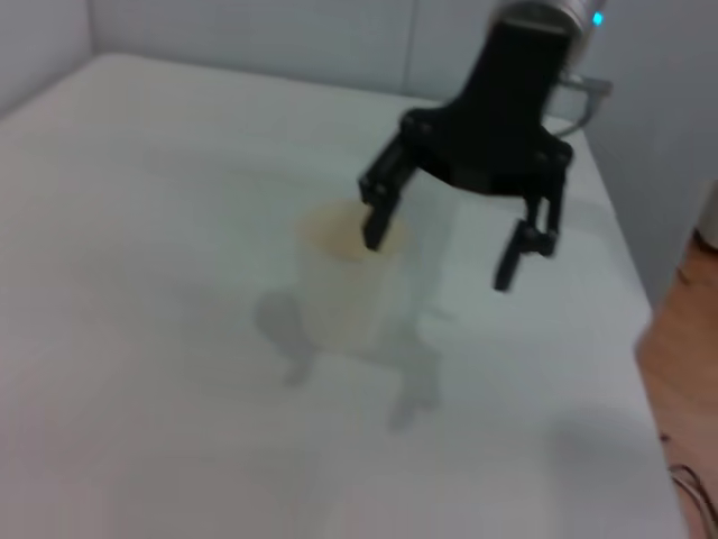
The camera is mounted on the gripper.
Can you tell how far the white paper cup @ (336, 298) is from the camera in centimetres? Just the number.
40.4
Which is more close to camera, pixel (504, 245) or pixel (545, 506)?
pixel (545, 506)
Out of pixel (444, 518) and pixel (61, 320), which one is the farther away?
pixel (61, 320)
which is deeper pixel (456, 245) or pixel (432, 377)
pixel (456, 245)
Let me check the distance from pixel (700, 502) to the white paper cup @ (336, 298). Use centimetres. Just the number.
95.2
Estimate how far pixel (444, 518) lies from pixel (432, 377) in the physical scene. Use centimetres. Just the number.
10.1
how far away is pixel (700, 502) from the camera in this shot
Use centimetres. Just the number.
108.9
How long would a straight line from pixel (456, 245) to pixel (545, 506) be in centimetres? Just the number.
25.3
